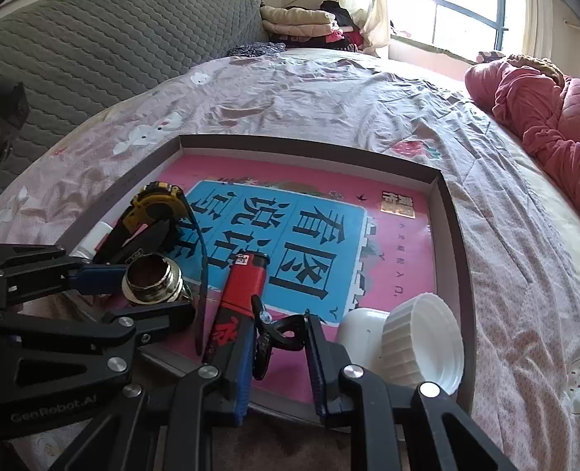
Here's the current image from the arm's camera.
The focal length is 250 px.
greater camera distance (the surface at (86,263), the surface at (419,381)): the surface at (86,263)
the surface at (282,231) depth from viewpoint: 19.4 cm
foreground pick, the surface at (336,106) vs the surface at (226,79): the surface at (336,106)
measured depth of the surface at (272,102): 42.8 cm
